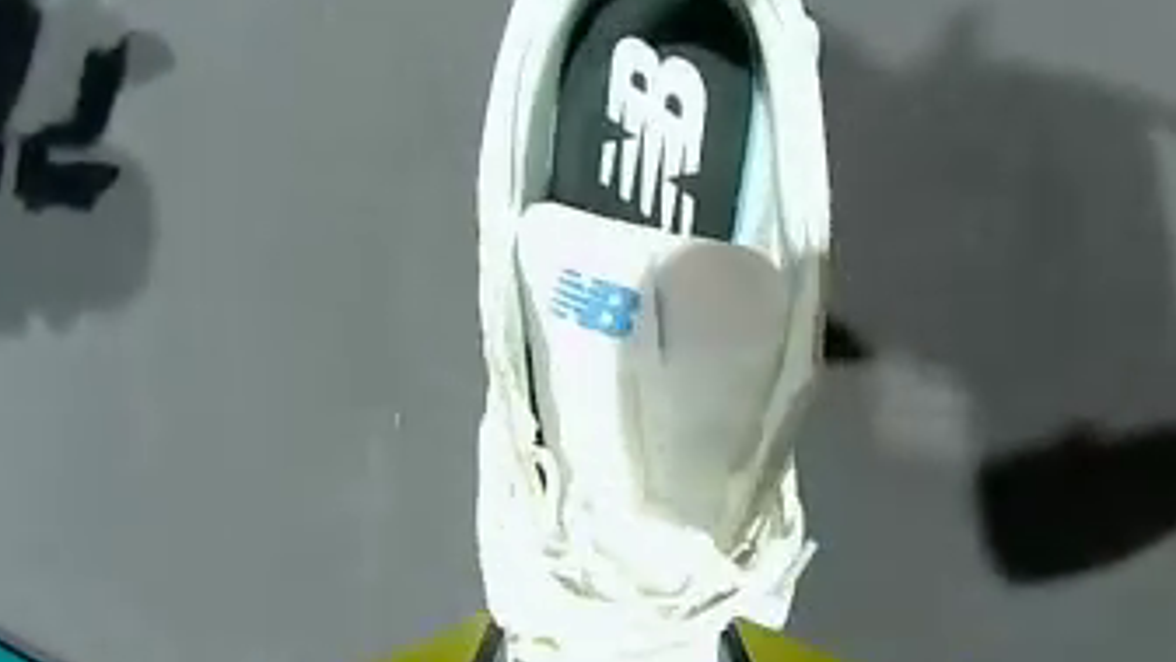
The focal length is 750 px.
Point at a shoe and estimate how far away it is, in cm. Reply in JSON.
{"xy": [652, 155], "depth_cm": 21.5}
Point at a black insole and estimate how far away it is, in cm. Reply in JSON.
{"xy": [659, 68], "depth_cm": 20.7}
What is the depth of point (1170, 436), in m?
0.24
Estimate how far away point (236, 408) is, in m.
0.28
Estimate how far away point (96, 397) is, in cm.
29.2
